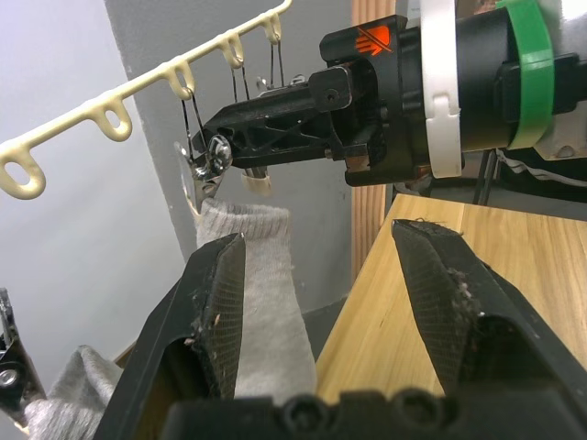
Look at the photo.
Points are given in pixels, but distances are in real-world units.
How far is pixel <400, 377> away from pixel <459, 81>? -> Approx. 0.286 m.
Who's closer to the camera, pixel <541, 118> or pixel <400, 377>? -> Pixel <541, 118>.
If I'm looking through this camera, how far away is pixel <415, 244>? -> Approx. 0.089 m.
